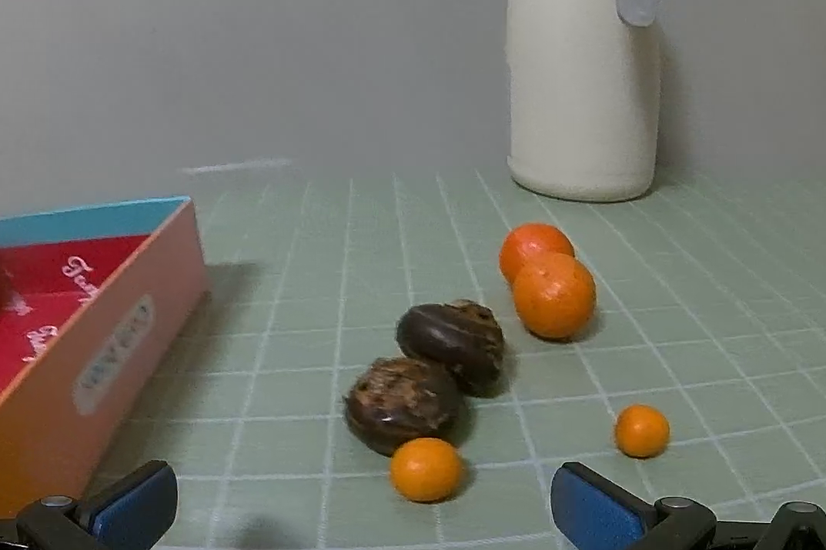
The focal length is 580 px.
1. what depth is the box at
~173 mm.
2. How wide must the gripper open to fit around the small round orange citrus fruit?
~27 mm.
3. For this photo, is the pale green gridded mat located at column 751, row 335 or the small round orange citrus fruit closer to the camera?
The small round orange citrus fruit.
